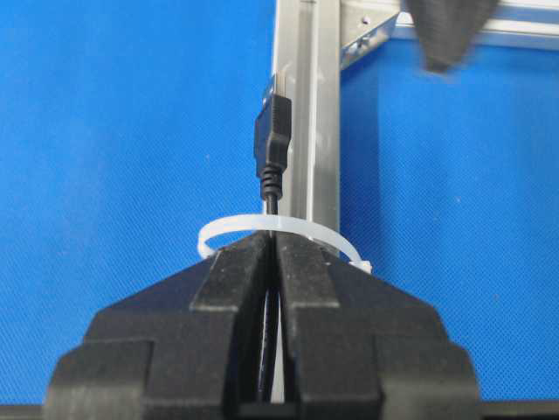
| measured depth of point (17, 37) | 27.7 centimetres. |
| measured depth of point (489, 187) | 25.3 centimetres. |
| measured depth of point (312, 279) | 11.3 centimetres. |
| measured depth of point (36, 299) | 22.1 centimetres. |
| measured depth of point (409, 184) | 25.1 centimetres. |
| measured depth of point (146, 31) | 28.3 centimetres. |
